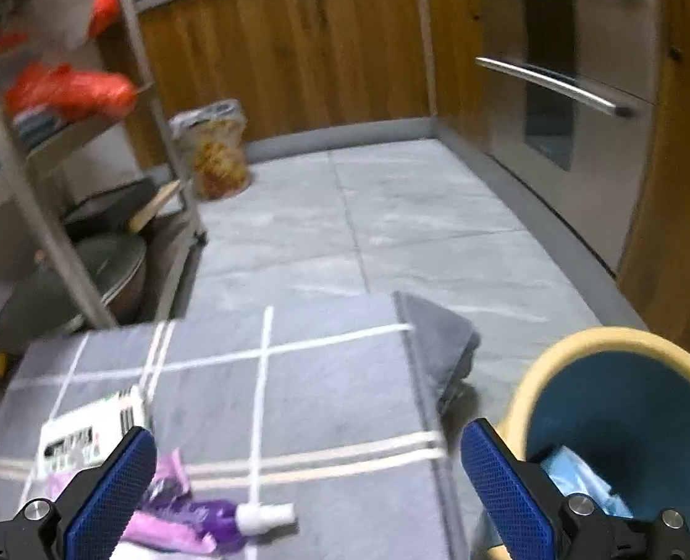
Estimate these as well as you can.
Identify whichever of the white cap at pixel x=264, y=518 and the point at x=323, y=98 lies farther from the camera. The point at x=323, y=98.
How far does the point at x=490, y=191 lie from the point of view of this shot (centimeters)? 107.0 cm.
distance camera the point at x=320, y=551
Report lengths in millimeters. 203 mm.
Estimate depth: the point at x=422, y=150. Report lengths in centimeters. 137.1 cm.
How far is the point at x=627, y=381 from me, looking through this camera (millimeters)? 282 mm.
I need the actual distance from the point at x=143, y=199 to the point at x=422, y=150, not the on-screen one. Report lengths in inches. 39.8 in.
